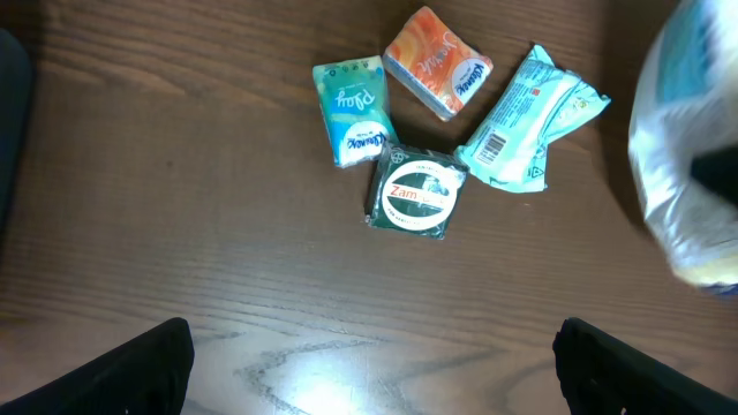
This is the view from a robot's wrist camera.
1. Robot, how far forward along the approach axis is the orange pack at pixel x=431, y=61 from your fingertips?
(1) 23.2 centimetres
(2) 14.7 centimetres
1
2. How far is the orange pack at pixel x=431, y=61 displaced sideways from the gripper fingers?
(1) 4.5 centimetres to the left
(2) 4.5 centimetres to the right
2
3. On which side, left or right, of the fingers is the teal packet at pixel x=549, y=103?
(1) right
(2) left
1
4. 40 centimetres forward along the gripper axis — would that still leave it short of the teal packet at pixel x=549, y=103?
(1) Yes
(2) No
2
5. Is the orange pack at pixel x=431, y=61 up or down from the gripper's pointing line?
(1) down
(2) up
2
